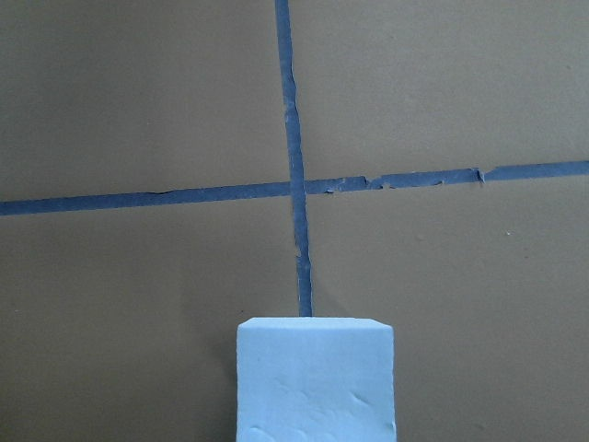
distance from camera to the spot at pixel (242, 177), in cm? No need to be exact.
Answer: 30
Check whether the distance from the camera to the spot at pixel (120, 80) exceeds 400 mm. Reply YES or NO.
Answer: NO
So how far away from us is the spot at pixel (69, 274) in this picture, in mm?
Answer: 292
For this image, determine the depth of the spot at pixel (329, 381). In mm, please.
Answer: 218
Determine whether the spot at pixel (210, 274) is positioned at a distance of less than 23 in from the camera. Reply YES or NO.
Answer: YES
